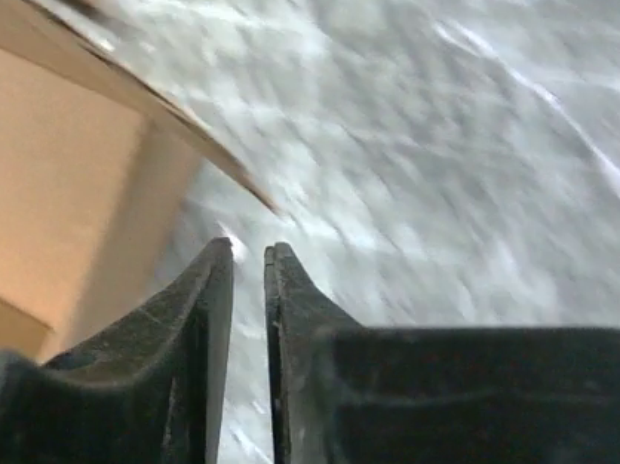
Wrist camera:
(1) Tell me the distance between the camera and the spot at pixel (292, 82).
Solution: ~18.8 cm.
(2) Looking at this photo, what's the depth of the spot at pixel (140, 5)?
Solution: ~19.2 cm.
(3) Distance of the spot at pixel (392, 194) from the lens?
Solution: ~18.9 cm.
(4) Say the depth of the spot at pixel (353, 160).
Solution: ~18.9 cm.
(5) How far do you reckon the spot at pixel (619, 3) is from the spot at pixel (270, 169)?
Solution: ~11.7 cm.
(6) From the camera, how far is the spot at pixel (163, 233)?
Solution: ~19.8 cm.
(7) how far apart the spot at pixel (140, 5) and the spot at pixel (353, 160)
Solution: ~9.1 cm.
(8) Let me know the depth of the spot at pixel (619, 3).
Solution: ~17.2 cm.
